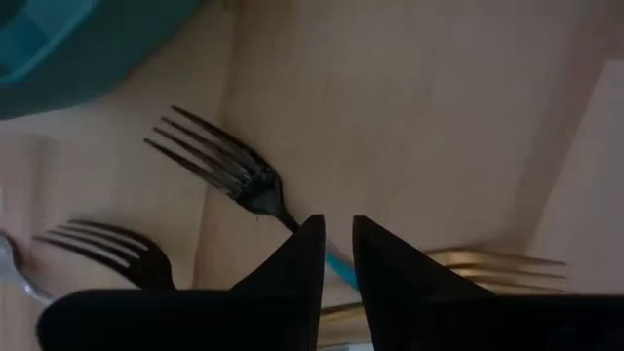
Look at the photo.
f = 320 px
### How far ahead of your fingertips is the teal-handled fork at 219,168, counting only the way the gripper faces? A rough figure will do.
approx. 3 centimetres

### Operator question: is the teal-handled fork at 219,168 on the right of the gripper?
no

